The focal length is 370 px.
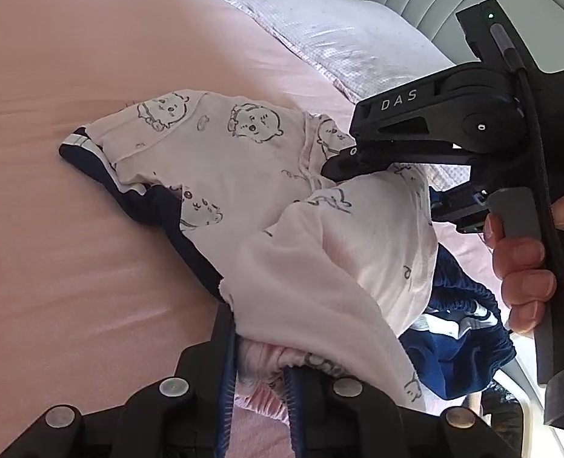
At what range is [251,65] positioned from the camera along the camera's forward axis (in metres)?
0.406

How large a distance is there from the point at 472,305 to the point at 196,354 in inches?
8.44

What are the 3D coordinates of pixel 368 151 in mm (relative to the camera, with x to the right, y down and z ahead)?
(41, -36, 168)

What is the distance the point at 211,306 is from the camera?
196 mm

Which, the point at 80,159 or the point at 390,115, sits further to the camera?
the point at 80,159

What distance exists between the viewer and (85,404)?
133mm

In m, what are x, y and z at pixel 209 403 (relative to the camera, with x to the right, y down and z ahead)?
(-0.016, 0.041, 0.077)

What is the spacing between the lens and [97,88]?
0.257 metres

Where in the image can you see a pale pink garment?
(203, 167)

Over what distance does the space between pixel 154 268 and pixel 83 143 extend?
93mm

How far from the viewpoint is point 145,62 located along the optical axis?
0.310 metres

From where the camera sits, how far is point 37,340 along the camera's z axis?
0.452 ft

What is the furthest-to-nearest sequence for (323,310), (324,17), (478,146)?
(324,17)
(478,146)
(323,310)

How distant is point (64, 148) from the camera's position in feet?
0.657

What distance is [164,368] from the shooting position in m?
0.162

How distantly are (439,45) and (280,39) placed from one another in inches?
16.25

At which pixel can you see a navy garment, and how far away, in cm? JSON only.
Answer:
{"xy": [452, 349], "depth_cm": 23.1}

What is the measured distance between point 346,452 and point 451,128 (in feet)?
0.415

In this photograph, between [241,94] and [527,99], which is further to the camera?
[241,94]
